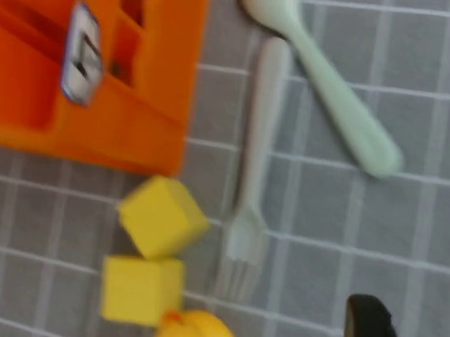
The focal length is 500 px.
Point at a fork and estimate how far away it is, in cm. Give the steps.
Position in the image: (244, 251)
Edge pixels: (236, 300), (276, 37)
Size in pixels = sqrt((276 - 236)^2 + (300 - 37)^2) = 266 px
Real size: about 17.0 cm
Distance from the camera = focal length * real size / size in pixels = 500 * 17.0 / 266 = 32.0 cm
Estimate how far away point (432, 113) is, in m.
0.30
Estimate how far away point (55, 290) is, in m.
0.36
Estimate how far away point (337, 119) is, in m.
0.31
